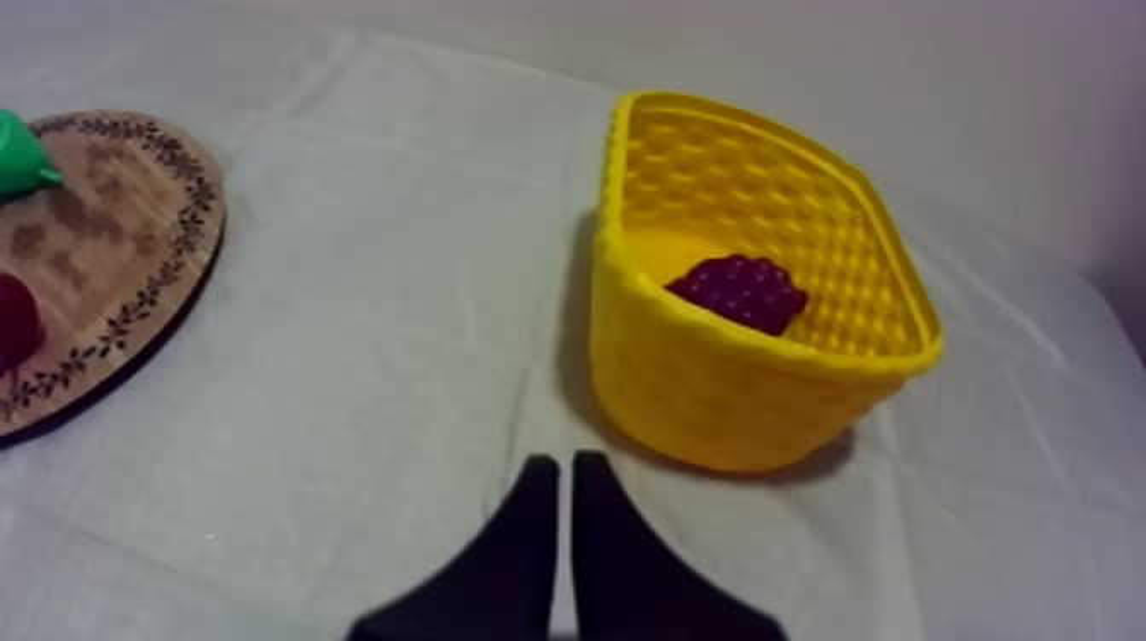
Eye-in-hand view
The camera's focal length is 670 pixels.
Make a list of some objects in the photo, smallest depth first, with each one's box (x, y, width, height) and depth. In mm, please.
round wooden board: [0, 111, 225, 332]; 309 mm
red toy fruit: [667, 254, 141, 82]; 371 mm
yellow plastic basket: [590, 92, 353, 380]; 436 mm

